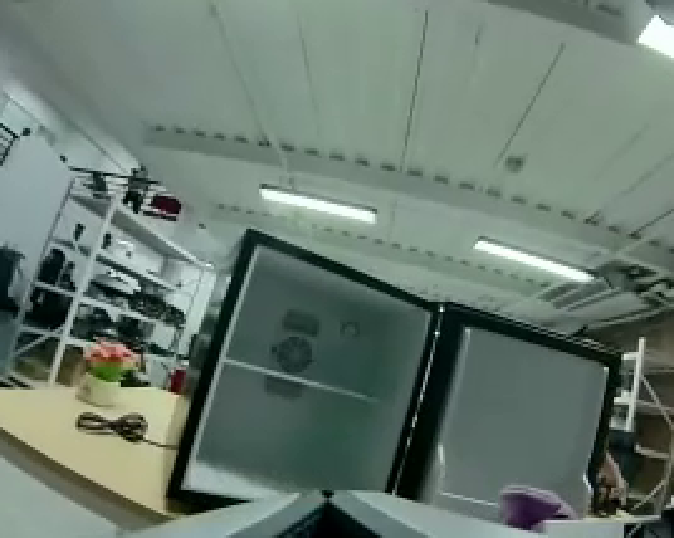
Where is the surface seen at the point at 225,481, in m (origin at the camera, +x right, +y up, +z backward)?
(-0.196, -0.370, -0.588)

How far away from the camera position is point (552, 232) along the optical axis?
3.206m

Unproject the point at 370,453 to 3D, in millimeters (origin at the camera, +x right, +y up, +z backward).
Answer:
(73, -382, -729)

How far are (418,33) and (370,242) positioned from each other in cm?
293.3

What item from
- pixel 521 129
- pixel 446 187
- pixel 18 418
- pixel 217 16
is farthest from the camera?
pixel 446 187

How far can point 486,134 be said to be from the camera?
2557mm

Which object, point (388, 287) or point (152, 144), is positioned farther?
point (152, 144)

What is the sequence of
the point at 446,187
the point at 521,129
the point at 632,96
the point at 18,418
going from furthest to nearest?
the point at 446,187 → the point at 521,129 → the point at 632,96 → the point at 18,418

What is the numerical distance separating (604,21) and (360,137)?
1917mm

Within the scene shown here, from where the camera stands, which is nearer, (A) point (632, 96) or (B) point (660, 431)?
(A) point (632, 96)

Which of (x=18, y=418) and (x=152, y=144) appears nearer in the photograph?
(x=18, y=418)

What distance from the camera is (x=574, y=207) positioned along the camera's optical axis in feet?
9.855

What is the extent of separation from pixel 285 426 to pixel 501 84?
2.234m

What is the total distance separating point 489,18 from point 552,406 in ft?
6.187

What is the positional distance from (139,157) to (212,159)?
3.042ft

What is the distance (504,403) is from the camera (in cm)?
66.4

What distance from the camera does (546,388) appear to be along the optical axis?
0.673m

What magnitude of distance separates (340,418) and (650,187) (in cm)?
296.3

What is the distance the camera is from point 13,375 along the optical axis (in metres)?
2.662

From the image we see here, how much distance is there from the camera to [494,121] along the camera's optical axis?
95.29 inches

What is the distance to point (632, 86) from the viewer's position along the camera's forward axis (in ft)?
5.651

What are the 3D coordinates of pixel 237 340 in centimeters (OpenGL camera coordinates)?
(-21.2, -15.1, -78.3)

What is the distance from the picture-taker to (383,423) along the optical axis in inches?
28.88
